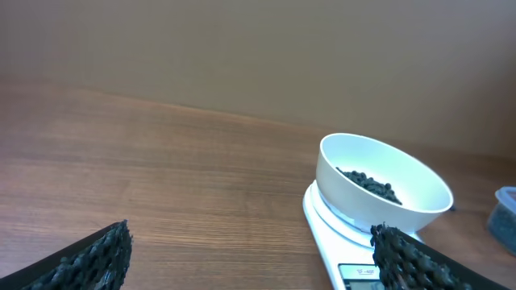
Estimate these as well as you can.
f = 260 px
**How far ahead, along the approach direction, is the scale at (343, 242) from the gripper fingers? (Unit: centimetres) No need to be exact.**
16 cm.

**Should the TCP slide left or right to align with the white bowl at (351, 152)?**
Right.

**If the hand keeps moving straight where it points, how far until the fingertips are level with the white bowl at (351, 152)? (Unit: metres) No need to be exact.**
0.29 m.

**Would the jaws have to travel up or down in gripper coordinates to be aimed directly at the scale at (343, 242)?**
Down.

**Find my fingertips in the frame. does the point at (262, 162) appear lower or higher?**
Higher.

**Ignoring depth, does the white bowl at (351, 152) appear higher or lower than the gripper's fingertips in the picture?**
Higher.

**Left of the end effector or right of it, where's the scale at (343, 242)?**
Right.

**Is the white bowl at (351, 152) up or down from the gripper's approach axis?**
Down.

